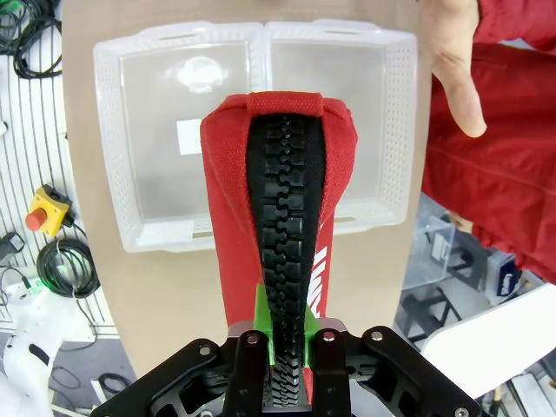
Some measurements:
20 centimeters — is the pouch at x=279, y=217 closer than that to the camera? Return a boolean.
true
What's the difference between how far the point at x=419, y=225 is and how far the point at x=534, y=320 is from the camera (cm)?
68.6
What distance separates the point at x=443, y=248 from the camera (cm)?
160.3
